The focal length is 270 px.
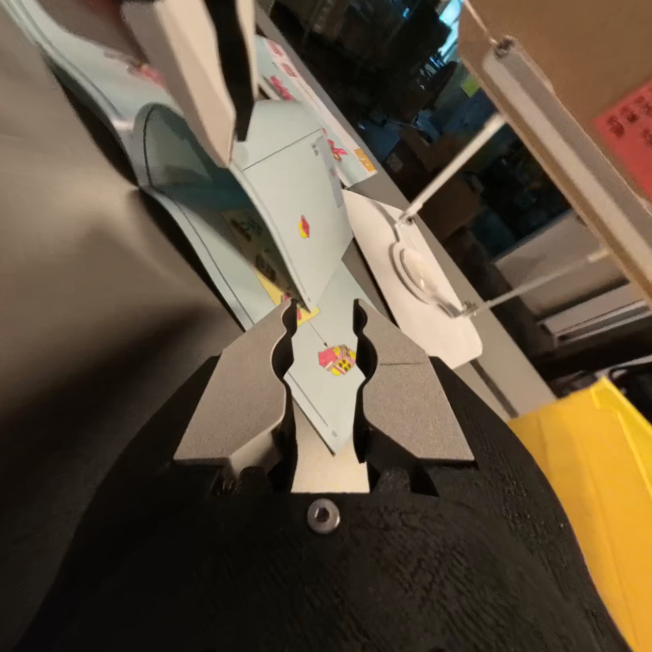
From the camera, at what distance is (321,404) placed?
0.167 m

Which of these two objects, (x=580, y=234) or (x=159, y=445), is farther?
(x=580, y=234)

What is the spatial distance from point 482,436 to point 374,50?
4.765 meters

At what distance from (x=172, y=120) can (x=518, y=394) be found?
1.451 feet

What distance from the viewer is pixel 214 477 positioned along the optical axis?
0.060 m

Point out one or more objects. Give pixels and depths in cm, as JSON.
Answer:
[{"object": "raised page", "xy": [303, 183], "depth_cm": 19.3}, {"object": "flat booklet", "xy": [317, 405], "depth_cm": 16.5}, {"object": "wooden board", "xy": [564, 53], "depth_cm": 20.0}, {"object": "yellow bin", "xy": [582, 476], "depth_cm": 17.4}]

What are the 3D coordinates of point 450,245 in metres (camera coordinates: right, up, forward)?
(1.238, 0.804, 2.728)

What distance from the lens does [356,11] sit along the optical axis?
9.768ft

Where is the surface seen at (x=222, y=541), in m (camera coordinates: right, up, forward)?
(-0.018, -0.037, 0.047)

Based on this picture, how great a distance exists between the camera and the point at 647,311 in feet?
9.900

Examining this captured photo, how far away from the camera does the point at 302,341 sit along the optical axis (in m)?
0.180

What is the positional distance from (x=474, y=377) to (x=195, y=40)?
0.336 m

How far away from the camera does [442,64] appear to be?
3907mm

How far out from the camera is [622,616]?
0.123 metres

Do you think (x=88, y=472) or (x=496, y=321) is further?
(x=496, y=321)

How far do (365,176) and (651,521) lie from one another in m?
0.398

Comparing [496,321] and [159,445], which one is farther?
[496,321]

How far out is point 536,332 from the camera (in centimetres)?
316.8
